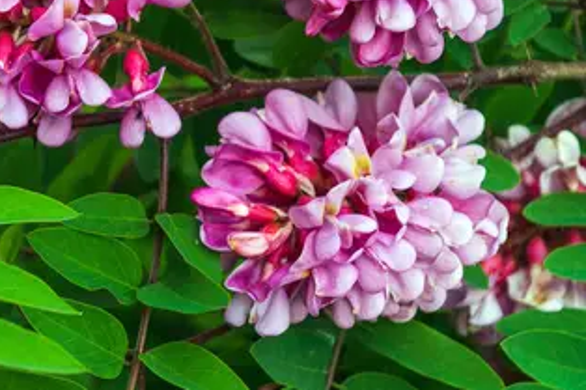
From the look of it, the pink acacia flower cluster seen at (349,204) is 0.604 meters from the camera.
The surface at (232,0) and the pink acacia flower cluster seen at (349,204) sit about 0.112 meters from each other.
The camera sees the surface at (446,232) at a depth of 0.602 meters.
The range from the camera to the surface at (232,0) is 0.695 meters.
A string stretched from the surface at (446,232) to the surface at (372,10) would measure 0.069 meters.
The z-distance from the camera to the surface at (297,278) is 0.598 meters.
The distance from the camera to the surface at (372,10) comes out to 0.599 meters.
